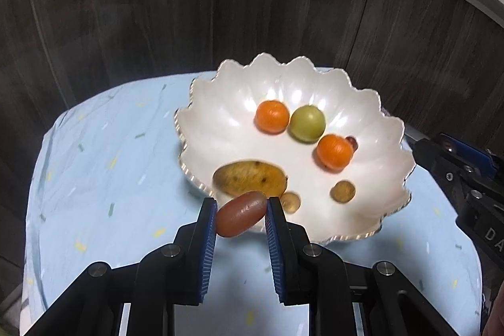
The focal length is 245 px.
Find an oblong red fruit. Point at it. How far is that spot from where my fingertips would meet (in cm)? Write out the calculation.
Where the fingertips would meet: at (239, 206), depth ≈ 13.1 cm
Oblong red fruit: at (241, 218), depth ≈ 11.3 cm
Ahead = object depth - fingertip depth = 11.3 - 13.1 = -1.8 cm
Right of the fingertips ≈ 0.1 cm
Down from the fingertips ≈ 0.1 cm
Distance = sqrt(ahead^2 + right^2 + down^2) = sqrt((-1.8)^2 + 0.1^2 + 0.1^2) = 1.8 cm
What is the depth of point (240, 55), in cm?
64.6
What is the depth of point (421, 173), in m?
0.298
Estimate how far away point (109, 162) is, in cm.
28.2
